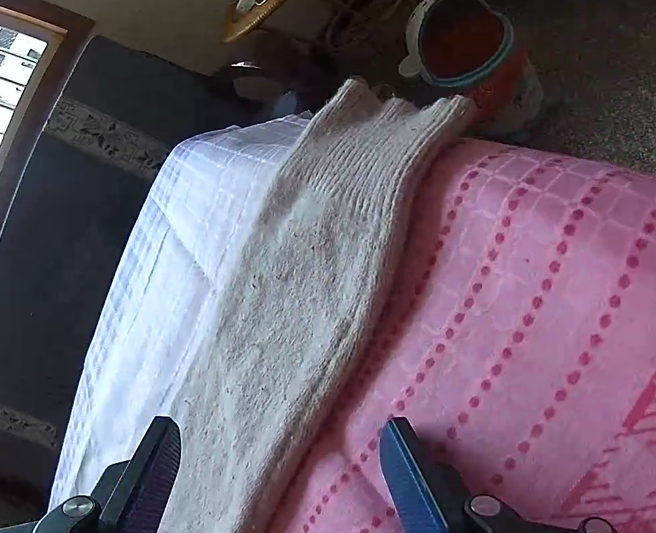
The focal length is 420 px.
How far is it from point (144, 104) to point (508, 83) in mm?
917

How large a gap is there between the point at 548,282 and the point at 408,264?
5.4cm

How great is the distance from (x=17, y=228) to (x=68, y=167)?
0.24 metres

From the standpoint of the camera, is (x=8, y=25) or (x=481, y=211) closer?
(x=481, y=211)

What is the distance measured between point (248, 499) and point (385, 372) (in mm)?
79

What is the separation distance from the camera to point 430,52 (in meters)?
0.74

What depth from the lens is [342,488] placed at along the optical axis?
5.07 inches

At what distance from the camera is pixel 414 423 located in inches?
4.82

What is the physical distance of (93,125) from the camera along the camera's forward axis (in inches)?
38.85

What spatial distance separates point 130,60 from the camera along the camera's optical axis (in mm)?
980

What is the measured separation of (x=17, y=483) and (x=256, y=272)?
1.85 meters

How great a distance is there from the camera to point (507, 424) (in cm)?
9.9

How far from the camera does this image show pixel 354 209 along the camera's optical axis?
0.17m

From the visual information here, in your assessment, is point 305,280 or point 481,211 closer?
point 481,211

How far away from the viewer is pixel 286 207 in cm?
20.6

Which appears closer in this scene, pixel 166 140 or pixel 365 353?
pixel 365 353

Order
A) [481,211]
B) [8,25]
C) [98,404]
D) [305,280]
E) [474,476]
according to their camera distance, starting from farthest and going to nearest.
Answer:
[8,25] → [98,404] → [305,280] → [481,211] → [474,476]

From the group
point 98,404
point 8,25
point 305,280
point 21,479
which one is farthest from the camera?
point 21,479

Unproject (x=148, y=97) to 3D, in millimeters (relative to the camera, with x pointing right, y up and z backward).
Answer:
(-485, 493, -1027)

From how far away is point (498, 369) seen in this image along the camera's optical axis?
4.30 inches

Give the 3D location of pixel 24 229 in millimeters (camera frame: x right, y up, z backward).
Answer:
(-865, 136, -969)

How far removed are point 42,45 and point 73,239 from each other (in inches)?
32.57

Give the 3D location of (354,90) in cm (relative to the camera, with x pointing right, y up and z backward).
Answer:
(1.5, 8.5, -18.9)
